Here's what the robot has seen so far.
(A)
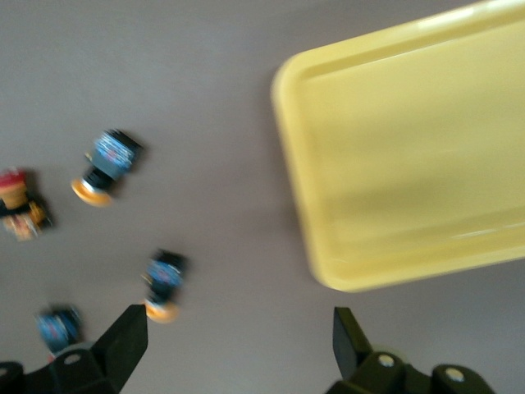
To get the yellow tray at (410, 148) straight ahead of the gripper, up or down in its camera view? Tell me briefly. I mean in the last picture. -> Camera frame says up.
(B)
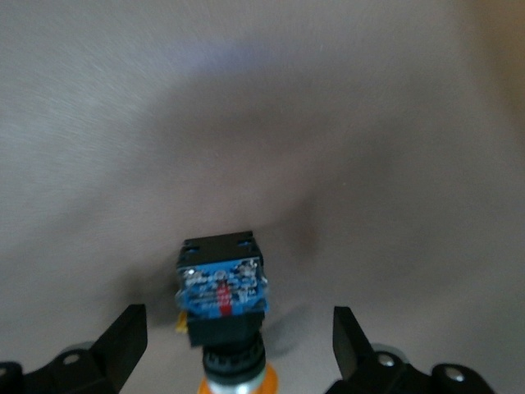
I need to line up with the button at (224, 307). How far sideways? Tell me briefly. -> 0.6 cm to the left to line up with the button at (224, 307).
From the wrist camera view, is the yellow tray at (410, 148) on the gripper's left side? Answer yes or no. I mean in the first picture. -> no
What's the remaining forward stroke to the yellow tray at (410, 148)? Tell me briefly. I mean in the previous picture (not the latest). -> 18.6 cm from the fingertips.
